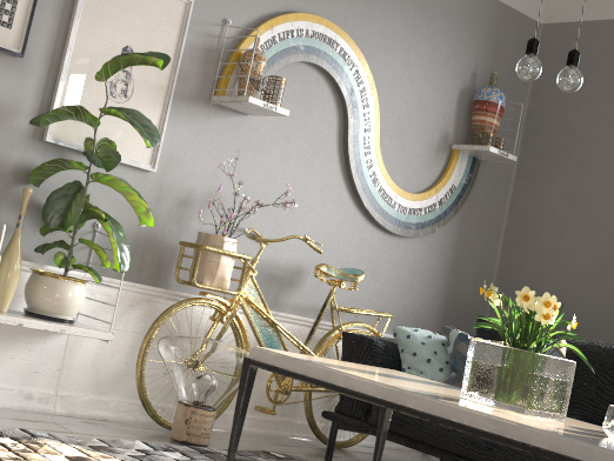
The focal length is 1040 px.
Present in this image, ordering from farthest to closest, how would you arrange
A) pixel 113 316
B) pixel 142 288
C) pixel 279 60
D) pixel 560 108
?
pixel 560 108
pixel 279 60
pixel 142 288
pixel 113 316

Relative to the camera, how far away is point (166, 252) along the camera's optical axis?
469 cm

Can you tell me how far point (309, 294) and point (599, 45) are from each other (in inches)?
91.7

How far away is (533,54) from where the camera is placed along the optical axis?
125 inches

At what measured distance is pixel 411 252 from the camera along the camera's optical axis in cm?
585

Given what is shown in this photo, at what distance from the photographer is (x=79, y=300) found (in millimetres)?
4065

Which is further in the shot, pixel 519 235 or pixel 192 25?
pixel 519 235

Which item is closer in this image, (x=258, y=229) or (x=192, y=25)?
(x=192, y=25)

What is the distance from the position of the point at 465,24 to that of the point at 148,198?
7.73 ft

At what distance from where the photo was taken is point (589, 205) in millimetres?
6032

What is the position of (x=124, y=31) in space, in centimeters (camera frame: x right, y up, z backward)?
(-78, 86, -438)

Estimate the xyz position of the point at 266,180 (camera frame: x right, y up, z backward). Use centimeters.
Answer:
(-20, 24, -506)

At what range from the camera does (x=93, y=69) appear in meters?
4.30

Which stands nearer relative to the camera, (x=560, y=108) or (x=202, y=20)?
(x=202, y=20)

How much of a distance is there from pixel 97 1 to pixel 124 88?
391 millimetres

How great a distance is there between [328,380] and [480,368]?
435 mm

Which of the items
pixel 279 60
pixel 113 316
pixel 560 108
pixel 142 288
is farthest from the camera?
pixel 560 108

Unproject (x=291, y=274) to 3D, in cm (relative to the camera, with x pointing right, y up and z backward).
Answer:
(-8, -22, -524)

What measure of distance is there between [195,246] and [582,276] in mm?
2481

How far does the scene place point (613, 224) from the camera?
5913 mm

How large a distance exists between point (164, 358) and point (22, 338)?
0.59m

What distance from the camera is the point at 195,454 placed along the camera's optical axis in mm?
4043

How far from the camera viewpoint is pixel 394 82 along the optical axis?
563cm
